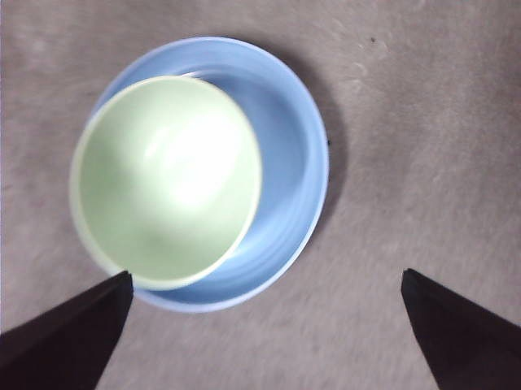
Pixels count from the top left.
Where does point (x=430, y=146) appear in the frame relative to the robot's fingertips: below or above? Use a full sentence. In the frame, point (x=430, y=146) is above the robot's fingertips.
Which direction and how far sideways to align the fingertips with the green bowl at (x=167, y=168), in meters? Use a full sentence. Lining my fingers up with the green bowl at (x=167, y=168) takes a sideways move of 0.078 meters to the left.
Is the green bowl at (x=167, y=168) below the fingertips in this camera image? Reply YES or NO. NO.
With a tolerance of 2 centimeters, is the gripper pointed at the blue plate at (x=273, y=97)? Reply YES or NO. NO.
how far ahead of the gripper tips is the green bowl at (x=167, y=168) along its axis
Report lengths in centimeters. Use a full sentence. The gripper's remaining advance to be level with the green bowl at (x=167, y=168) is 16.9 centimeters.
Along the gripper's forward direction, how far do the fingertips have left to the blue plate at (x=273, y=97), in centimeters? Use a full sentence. Projected onto the approach axis, the distance from the fingertips to the blue plate at (x=273, y=97) comes to 19.6 centimeters.
